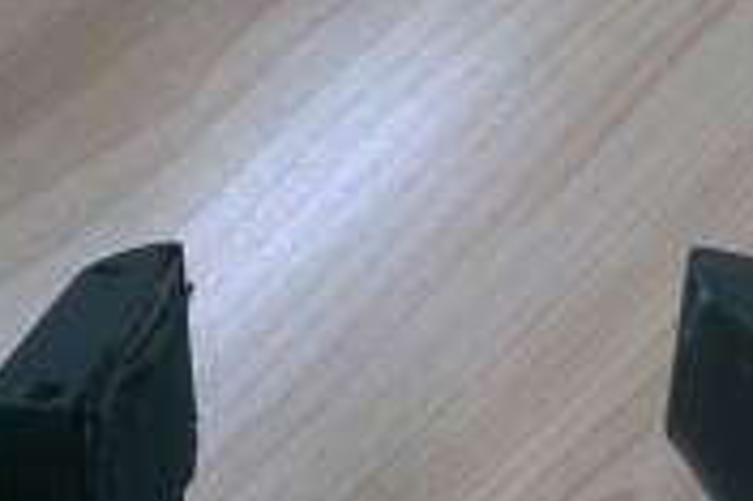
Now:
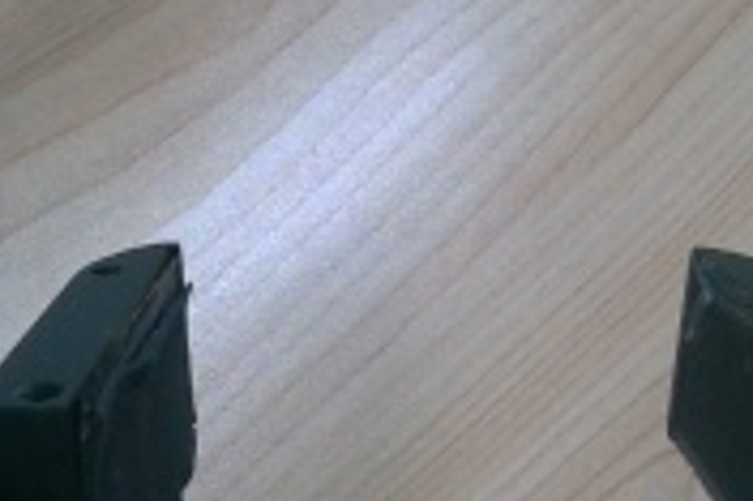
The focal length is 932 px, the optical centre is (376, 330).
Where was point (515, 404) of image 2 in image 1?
[453, 459]
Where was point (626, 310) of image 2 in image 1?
[564, 359]
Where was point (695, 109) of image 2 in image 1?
[633, 153]
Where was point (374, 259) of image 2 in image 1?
[311, 319]
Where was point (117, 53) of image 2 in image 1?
[57, 126]
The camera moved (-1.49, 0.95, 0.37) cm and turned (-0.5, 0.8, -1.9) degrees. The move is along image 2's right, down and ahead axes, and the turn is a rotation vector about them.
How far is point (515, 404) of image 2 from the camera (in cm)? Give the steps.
In image 1: (453, 459)
Lens distortion: small
Without the rotation = (453, 459) rotated by (0.5, -0.8, 1.9) degrees = (436, 453)
Disparity in x = 436 - 515 = -79 px
Pixels from centre = 436 - 376 = 60 px
Depth = (focal length * move right - pixels from centre * move ahead) / disparity = (932 * (-1.49) - 60 * 0.37) / (-79) = (-1388.68 - 22.2) / (-79) = -1410.88 / (-79) = 17.9 cm
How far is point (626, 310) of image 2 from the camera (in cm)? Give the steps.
In image 1: (564, 359)
Lens distortion: small
Without the rotation = (564, 359) rotated by (0.5, -0.8, 1.9) degrees = (550, 357)
Disparity in x = 550 - 626 = -76 px
Pixels from centre = 550 - 376 = 174 px
Depth = (focal length * move right - pixels from centre * move ahead) / disparity = (932 * (-1.49) - 174 * 0.37) / (-76) = (-1388.68 - 64.38) / (-76) = -1453.06 / (-76) = 19.1 cm
